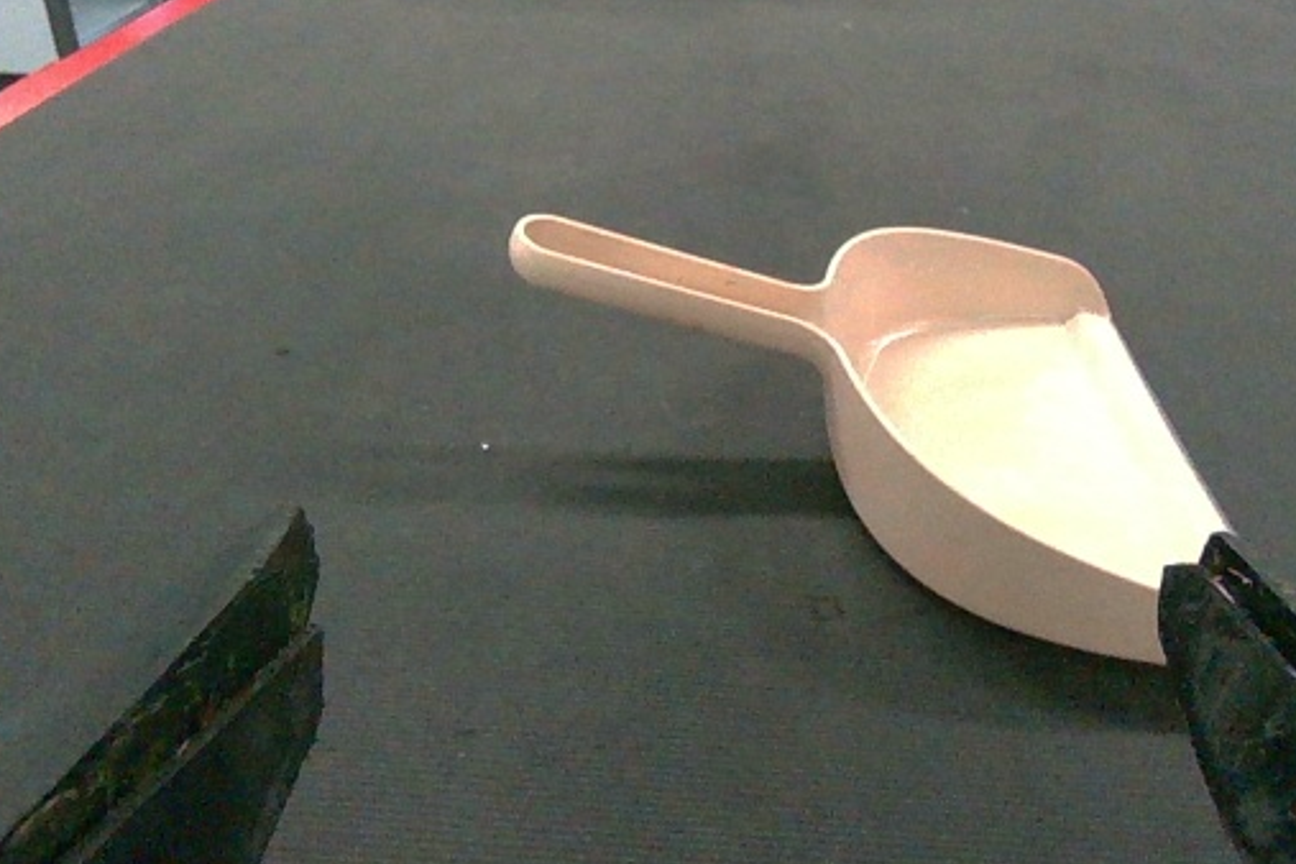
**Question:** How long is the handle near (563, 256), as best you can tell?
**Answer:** about 11.3 centimetres

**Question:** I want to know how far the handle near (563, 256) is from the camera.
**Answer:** about 36.8 centimetres

